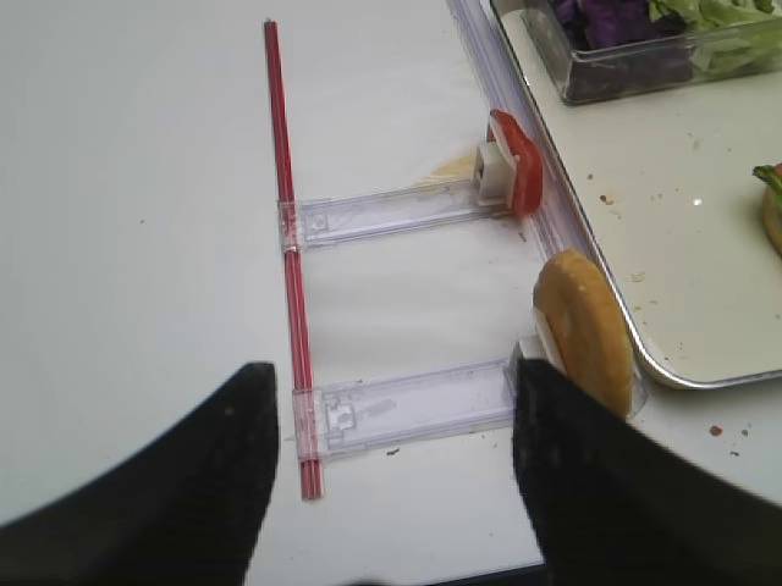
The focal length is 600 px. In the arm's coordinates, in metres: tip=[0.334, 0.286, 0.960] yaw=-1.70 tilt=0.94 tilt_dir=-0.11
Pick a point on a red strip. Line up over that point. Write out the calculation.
Red strip: pixel (295, 280)
Where the gripper would land: (400, 548)
Error right in the image ≈ -0.066 m
Error up in the image ≈ 0.157 m
Image right, in the arm's axes = (cos(yaw), sin(yaw)) = (cos(-1.70), sin(-1.70)) = (-0.129, -0.992)
Image up, in the arm's axes = (-sin(yaw), cos(yaw)) = (0.992, -0.129)
Move = error right × image right + error up × image up = -0.066 × (-0.129, -0.992) + 0.157 × (0.992, -0.129) = (0.164, 0.045) m
New position = tip + move = (0.334, 0.286) + (0.164, 0.045) = (0.498, 0.331) m
Distance to move = √(0.164² + 0.045²) = 0.170 m
Lined up before moving (within 0.02 m)? 0.170 ≥ 0.02, so no
